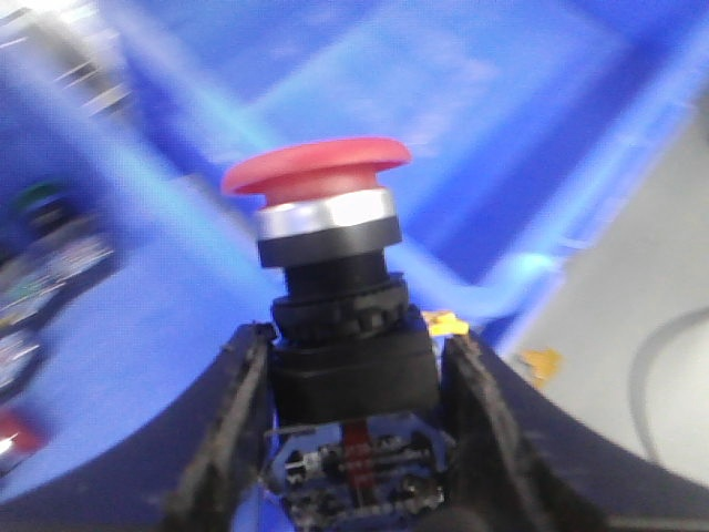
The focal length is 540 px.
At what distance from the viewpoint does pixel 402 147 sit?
11.5 centimetres

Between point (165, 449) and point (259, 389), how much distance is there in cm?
3.2

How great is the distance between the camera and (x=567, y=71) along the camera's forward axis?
0.561 m

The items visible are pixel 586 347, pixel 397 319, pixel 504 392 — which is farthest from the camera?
pixel 586 347

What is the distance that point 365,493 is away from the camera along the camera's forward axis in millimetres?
109

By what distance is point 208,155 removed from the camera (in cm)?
32.1

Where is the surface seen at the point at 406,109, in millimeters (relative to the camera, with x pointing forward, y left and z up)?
(523, -48, 128)

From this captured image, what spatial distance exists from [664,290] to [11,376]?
141.9cm

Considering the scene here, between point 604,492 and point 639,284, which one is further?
point 639,284

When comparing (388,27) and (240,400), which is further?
(388,27)

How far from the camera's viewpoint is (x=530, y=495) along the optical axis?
76 mm

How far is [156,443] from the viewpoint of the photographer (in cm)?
7.6

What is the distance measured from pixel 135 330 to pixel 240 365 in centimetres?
31.1

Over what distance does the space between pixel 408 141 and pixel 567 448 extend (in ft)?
1.470

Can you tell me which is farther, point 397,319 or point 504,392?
point 397,319

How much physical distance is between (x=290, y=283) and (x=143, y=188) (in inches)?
7.62

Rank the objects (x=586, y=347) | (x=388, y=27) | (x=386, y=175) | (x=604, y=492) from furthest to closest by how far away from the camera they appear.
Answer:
(x=586, y=347)
(x=388, y=27)
(x=386, y=175)
(x=604, y=492)

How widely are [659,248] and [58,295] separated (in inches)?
56.75

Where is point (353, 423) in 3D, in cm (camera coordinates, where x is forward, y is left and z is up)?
(10.8, 0.0, -3.6)

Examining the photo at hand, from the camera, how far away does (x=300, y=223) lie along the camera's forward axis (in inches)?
4.19

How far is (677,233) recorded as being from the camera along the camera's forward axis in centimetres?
144.4

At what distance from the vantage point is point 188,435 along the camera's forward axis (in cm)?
7.8

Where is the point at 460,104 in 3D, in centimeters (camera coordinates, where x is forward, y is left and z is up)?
(53.2, -10.2, 13.4)
